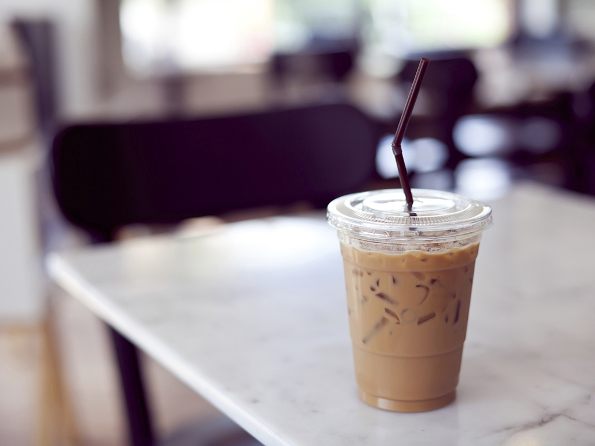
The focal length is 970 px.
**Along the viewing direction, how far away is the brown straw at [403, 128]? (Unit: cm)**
57.3 cm.

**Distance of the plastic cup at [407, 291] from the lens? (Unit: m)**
0.577 m.

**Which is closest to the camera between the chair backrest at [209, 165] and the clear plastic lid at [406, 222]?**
The clear plastic lid.

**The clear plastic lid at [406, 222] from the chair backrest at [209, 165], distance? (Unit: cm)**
72.2 cm.

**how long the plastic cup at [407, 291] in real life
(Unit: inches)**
5.3 in.

